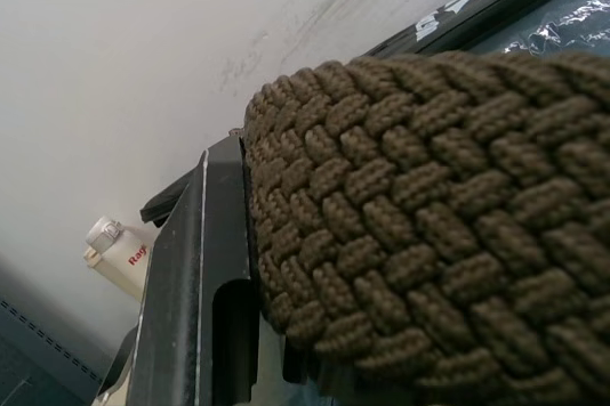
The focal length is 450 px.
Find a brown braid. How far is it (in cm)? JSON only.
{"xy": [431, 191], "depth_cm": 5.9}
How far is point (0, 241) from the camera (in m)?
0.879
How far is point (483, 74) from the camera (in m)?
0.061
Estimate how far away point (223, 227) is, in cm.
6.7
